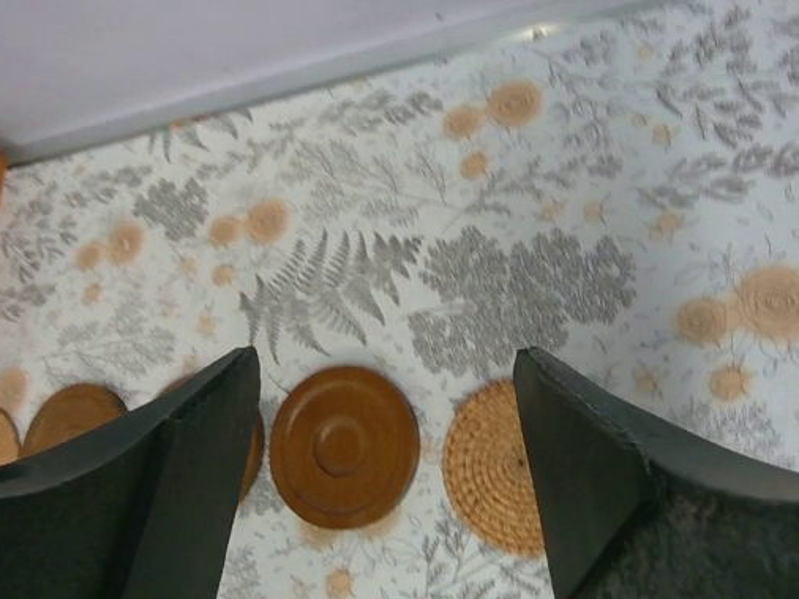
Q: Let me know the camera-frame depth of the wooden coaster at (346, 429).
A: 42.7 cm.
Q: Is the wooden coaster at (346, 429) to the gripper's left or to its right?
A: Left.
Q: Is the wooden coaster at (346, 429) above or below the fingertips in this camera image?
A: Below.
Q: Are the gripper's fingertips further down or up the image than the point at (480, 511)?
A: Up.
